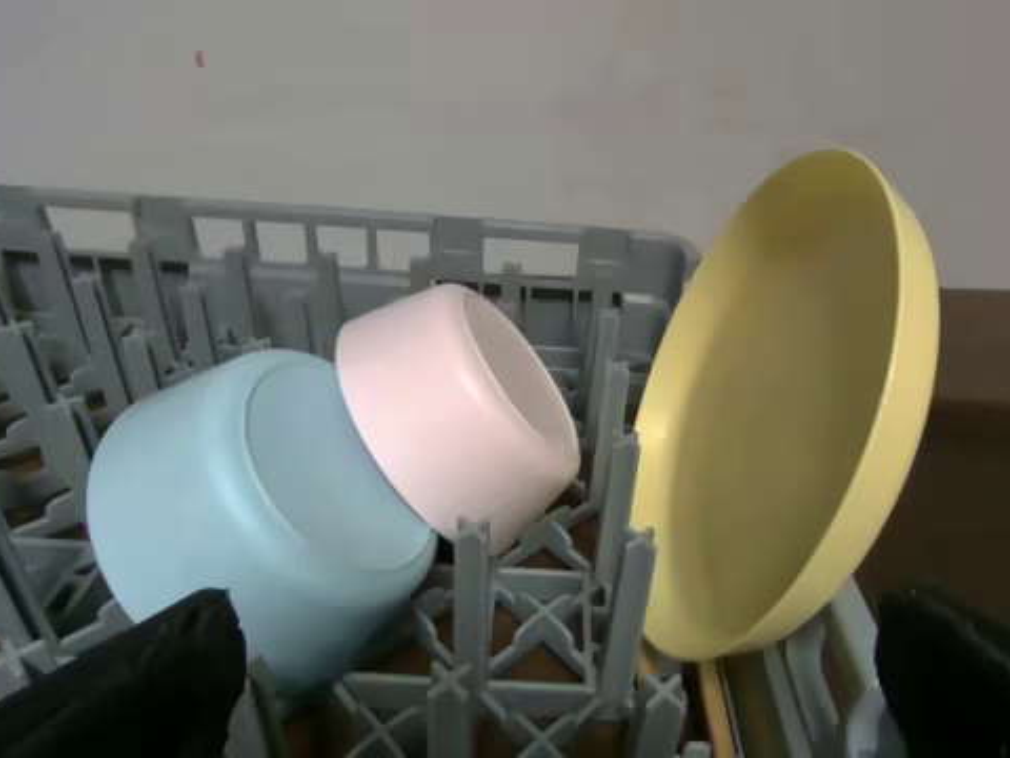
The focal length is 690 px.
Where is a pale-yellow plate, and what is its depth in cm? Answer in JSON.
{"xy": [790, 382], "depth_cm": 26.3}
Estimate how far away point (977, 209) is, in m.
0.62
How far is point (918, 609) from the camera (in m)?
0.08
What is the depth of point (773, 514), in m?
0.24
